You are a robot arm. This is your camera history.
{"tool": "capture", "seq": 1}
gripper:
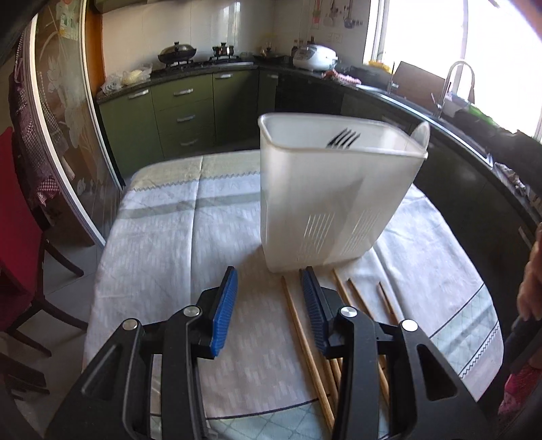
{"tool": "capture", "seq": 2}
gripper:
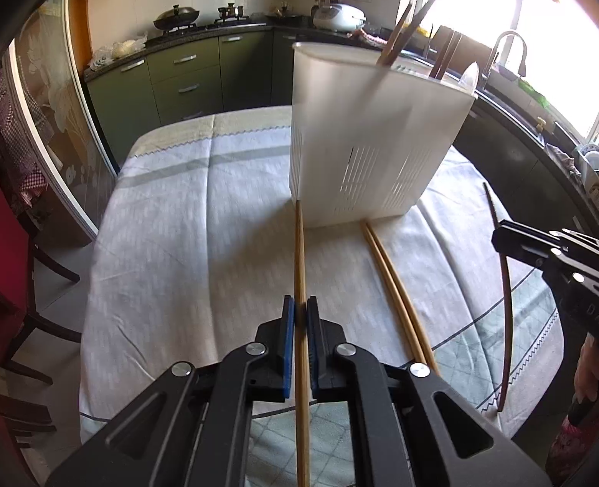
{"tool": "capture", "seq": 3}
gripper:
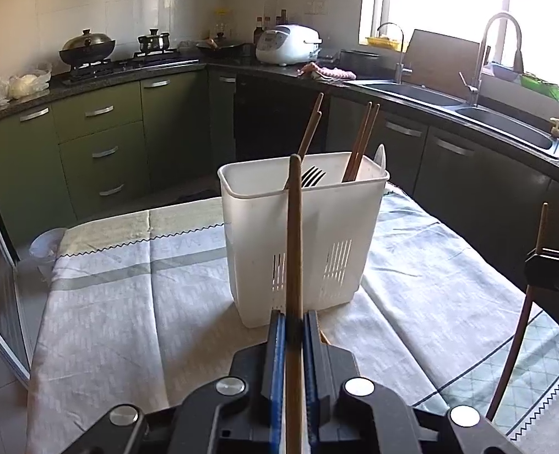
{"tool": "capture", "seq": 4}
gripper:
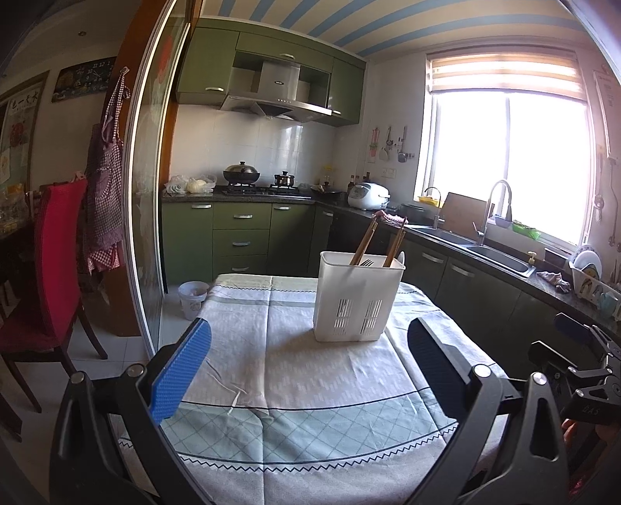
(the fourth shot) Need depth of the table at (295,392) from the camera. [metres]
0.297
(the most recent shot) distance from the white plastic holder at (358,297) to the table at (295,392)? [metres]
0.184
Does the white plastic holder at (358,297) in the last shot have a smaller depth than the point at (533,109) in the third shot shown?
Yes
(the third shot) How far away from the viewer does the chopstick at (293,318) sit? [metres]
0.116
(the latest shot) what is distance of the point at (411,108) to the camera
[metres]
1.632
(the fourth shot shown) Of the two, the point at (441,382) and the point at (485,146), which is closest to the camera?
point at (441,382)
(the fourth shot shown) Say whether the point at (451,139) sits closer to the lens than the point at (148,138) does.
No
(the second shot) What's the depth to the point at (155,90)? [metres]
1.028
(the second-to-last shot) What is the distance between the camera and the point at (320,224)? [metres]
0.283
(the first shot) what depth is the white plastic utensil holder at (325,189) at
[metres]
0.142
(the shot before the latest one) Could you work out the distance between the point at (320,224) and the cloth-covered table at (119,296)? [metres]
0.249
